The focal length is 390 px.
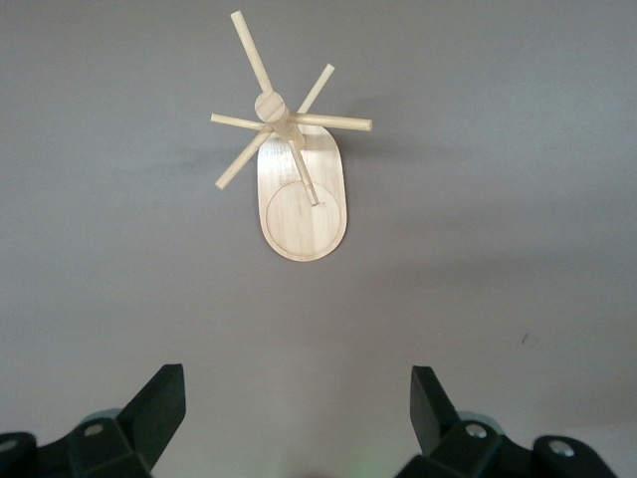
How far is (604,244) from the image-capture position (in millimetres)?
619

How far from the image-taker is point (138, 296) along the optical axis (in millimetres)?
646

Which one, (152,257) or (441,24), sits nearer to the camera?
(441,24)

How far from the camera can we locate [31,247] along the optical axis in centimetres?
63.5

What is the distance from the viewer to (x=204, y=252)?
2.075 ft

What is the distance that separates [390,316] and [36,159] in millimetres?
628

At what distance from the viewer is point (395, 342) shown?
25.63 inches

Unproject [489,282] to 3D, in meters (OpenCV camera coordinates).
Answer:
(0.275, 0.064, 0.632)

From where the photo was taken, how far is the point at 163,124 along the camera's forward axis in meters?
0.602

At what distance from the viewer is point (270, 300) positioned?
64.3 cm

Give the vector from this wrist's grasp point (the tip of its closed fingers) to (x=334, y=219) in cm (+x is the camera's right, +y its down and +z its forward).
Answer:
(3.1, -10.0, 44.6)

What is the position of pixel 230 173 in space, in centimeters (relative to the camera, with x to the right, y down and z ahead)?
(-8.4, -6.4, 35.6)

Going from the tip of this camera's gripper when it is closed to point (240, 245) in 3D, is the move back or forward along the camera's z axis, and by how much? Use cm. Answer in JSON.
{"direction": "forward", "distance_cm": 46.5}

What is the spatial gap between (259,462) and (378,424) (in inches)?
8.92

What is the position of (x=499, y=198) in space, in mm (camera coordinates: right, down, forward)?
(282, -71, 611)

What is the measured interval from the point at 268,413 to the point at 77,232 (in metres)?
0.445

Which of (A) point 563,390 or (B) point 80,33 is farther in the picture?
(A) point 563,390

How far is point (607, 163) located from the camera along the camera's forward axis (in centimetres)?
60.0

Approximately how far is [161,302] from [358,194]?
374 mm

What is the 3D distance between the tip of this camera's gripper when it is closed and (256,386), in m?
0.547

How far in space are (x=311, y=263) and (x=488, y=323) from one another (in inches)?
12.33

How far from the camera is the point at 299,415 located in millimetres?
675

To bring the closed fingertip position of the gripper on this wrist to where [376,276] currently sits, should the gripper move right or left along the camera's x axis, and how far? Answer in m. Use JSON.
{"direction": "right", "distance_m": 0.101}

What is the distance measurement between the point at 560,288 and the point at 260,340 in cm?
50.7

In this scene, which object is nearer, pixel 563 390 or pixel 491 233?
pixel 491 233
